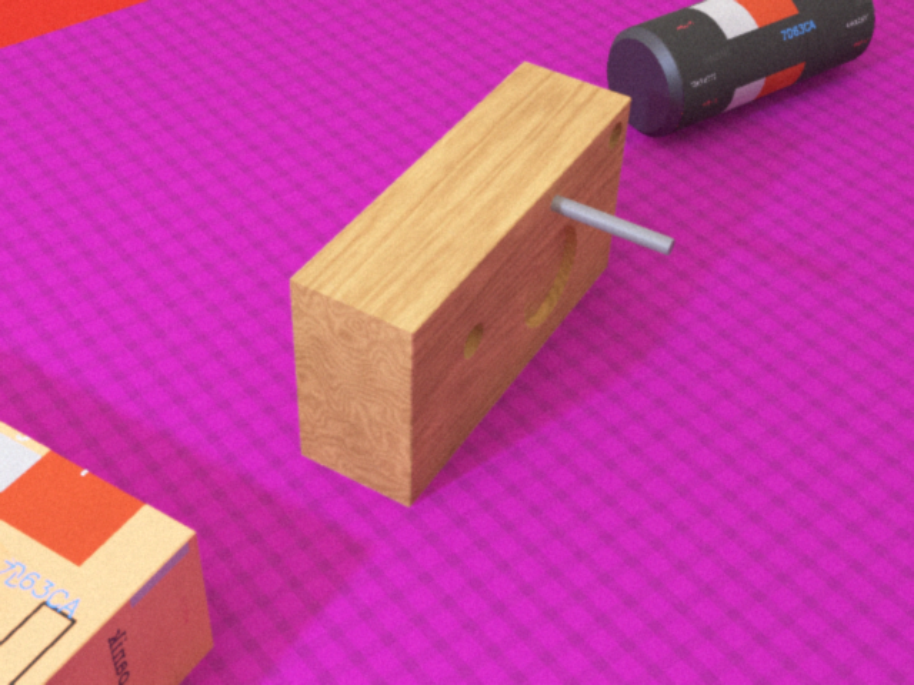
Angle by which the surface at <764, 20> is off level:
32 deg
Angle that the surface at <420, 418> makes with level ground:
90 deg
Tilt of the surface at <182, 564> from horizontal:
90 deg
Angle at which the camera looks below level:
43 deg
